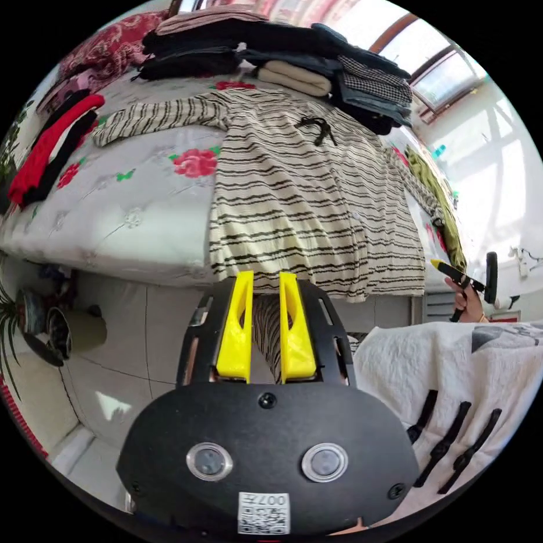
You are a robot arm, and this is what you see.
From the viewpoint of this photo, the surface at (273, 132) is 0.26 m away.
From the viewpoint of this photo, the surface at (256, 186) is 0.23 m away.
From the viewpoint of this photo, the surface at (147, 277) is 0.20 m away.
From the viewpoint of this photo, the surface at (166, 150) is 0.21 m away.
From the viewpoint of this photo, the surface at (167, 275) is 0.20 m away.
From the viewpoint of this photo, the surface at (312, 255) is 0.23 m away.
